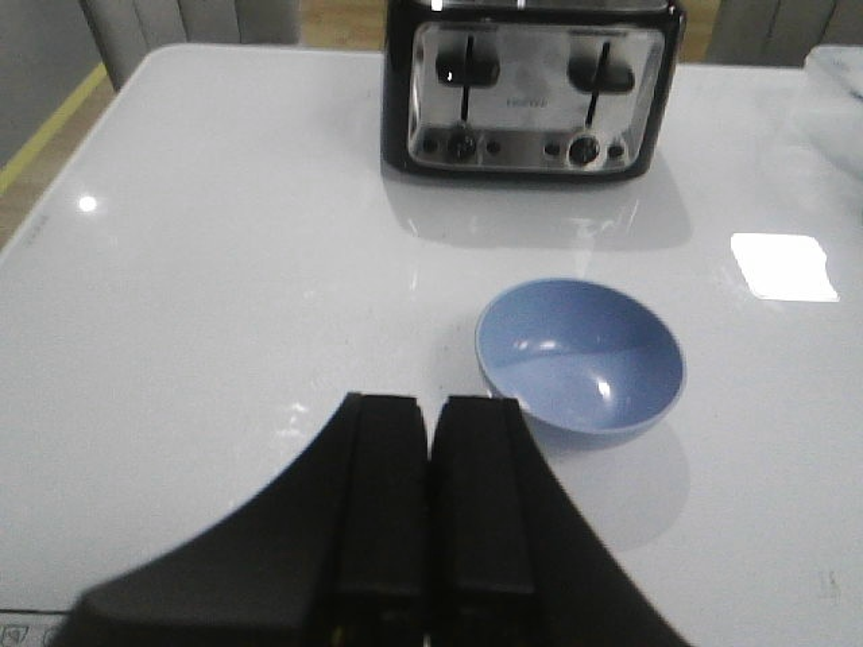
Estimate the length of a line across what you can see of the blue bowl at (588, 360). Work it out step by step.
Real size ≈ 13.2 cm
Edges: (476, 340), (682, 372)
Size in the image = sqrt((682 - 476)^2 + (372 - 340)^2) = 208 px
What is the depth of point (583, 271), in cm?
56.6
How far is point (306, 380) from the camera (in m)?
0.468
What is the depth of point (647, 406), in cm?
42.4
